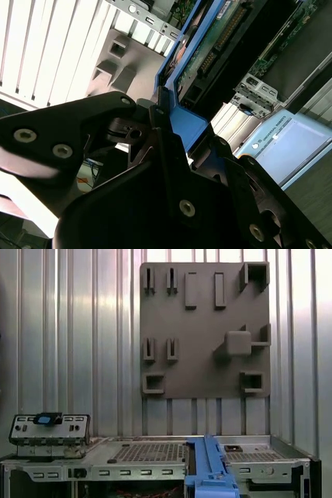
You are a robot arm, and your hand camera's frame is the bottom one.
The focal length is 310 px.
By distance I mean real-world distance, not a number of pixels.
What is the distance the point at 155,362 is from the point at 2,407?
0.838ft

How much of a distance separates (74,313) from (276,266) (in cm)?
33.9

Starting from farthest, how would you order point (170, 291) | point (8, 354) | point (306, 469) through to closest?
1. point (8, 354)
2. point (170, 291)
3. point (306, 469)

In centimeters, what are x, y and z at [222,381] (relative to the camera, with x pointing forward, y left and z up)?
(48.3, -9.0, -1.2)

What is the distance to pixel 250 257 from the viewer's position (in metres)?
0.496

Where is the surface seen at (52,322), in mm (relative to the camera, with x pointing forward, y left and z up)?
(510, 182, 82)

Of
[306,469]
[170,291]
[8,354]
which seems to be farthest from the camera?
[8,354]

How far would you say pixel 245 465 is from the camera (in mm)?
315

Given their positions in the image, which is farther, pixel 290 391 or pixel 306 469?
pixel 290 391

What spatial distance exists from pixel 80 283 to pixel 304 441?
0.445 meters

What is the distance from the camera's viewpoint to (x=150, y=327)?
0.491m

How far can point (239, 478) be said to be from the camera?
317mm

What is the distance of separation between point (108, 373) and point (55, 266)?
19.3 cm

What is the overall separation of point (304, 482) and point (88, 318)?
0.391m

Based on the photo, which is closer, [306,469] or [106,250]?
[306,469]

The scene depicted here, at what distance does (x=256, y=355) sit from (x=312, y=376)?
0.102 meters

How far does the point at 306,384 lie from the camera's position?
0.485 meters

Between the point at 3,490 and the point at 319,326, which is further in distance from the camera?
the point at 319,326

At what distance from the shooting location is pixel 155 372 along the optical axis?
45.3 cm

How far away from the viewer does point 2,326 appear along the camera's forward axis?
51.4 cm

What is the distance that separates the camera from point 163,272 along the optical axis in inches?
19.31

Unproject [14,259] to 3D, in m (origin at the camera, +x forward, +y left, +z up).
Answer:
(0.516, 0.244, 0.184)

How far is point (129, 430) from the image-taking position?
1.626ft
